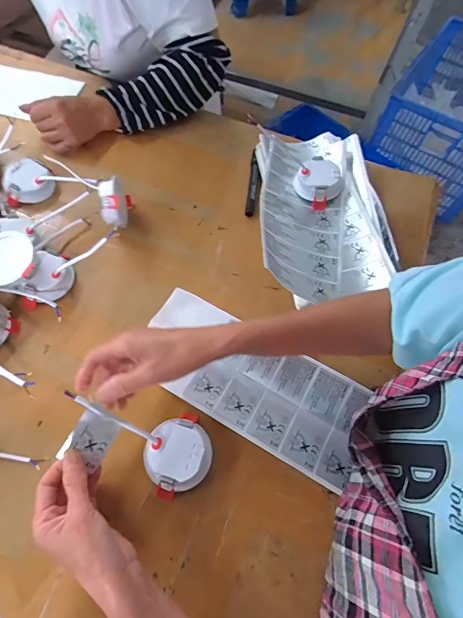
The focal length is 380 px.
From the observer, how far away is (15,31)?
2013 mm

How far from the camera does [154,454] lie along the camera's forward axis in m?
0.397

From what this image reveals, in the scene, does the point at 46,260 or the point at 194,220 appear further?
the point at 194,220

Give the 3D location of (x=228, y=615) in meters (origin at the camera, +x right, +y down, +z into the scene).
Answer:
(-0.004, 0.290, 0.368)

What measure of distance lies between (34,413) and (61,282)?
166 mm

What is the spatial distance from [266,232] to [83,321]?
0.269 m

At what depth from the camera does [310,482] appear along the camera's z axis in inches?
16.54

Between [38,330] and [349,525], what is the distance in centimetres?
40.4

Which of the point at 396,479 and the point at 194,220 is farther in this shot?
the point at 194,220

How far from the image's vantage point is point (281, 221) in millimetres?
542

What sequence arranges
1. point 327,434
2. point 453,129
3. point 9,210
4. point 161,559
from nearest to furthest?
point 161,559 < point 327,434 < point 9,210 < point 453,129

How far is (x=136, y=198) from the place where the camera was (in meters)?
0.582

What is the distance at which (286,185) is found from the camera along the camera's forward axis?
584 mm

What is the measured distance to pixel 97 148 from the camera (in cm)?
60.9

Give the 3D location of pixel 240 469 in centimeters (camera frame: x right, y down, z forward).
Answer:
(0.8, 17.6, 42.2)

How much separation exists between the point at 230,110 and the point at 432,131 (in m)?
1.194

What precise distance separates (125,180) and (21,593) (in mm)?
530

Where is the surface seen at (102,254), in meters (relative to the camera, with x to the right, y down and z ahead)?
(-0.186, -0.079, 0.527)

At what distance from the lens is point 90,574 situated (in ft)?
0.997

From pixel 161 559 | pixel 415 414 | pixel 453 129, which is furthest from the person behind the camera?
pixel 453 129

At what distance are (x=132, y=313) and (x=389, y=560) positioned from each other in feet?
1.199

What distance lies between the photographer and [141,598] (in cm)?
31.4

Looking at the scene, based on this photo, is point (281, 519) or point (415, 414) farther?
point (281, 519)
